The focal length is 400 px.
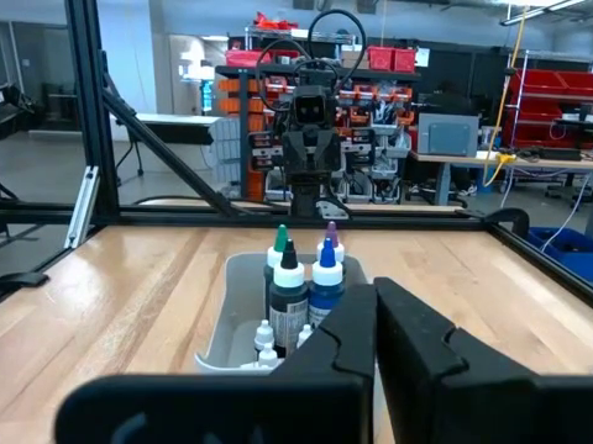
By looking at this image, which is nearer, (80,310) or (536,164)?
(80,310)

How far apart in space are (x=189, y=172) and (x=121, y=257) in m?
0.190

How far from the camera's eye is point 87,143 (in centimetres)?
70.2

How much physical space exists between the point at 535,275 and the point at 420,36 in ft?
14.577

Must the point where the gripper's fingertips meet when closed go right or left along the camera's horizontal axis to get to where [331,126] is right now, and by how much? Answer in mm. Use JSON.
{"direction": "right", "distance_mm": 31}

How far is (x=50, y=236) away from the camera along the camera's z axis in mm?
2938

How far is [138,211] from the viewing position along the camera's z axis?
0.784m

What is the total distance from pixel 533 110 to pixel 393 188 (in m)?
2.427

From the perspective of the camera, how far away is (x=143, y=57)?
425.2 cm

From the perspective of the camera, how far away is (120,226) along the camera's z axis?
74.0cm

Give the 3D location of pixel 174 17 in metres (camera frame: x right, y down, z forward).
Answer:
(-1.229, -2.086, 4.199)

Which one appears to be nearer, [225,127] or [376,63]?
[376,63]

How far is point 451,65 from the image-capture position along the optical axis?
4.154m

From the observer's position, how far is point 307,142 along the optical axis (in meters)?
0.557

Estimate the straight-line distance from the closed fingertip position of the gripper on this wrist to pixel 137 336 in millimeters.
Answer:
379

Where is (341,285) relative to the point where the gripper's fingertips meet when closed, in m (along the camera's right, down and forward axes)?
(0.020, 0.038, 0.248)

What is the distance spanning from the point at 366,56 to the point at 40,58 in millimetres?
3702

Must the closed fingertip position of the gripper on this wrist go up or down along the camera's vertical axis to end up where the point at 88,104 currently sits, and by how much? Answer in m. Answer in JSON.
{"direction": "up", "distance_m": 0.211}

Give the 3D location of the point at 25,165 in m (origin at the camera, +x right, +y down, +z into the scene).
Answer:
(-2.398, -0.499, 3.774)

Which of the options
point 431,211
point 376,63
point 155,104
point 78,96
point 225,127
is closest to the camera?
point 78,96

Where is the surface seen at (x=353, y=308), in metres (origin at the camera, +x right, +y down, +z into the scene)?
(0.012, 0.018, 0.082)

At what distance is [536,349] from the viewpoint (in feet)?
1.299

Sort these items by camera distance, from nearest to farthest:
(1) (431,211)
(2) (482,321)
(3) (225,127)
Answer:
(2) (482,321) → (1) (431,211) → (3) (225,127)

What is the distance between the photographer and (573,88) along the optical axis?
3.646 m

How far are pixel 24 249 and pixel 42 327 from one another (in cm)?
271.6

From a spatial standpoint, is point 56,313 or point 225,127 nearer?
point 56,313

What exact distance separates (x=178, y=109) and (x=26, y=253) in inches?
88.47
